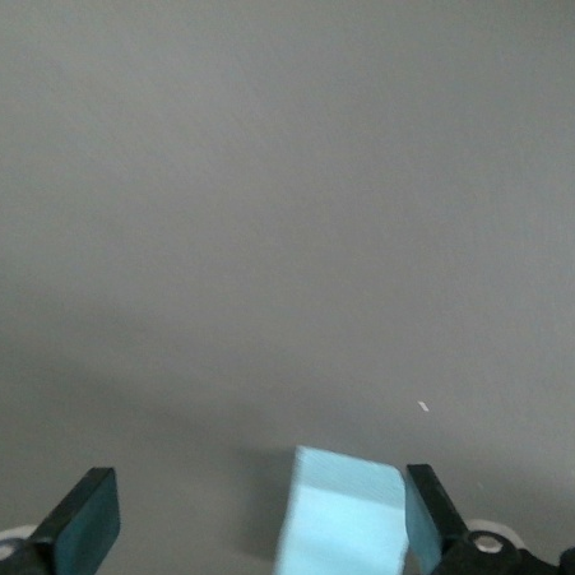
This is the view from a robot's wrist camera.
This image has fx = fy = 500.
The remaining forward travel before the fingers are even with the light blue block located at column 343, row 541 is 11.6cm.
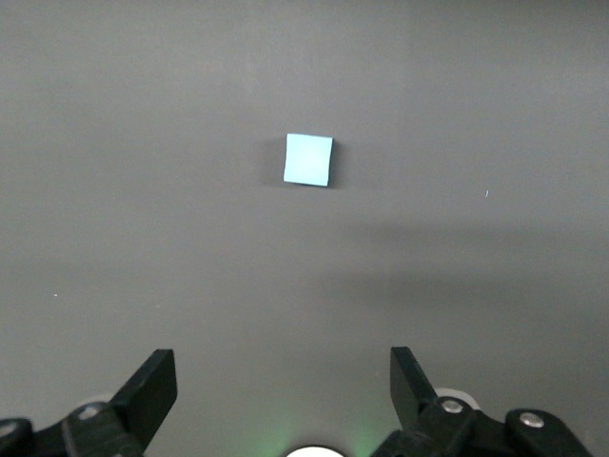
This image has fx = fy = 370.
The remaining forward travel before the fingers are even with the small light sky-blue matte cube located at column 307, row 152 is 33.4cm.
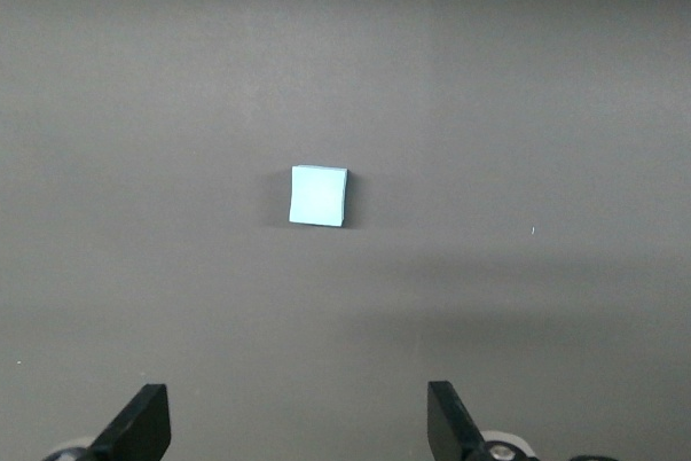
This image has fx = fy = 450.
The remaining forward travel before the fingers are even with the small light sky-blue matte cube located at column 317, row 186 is 34.0cm.
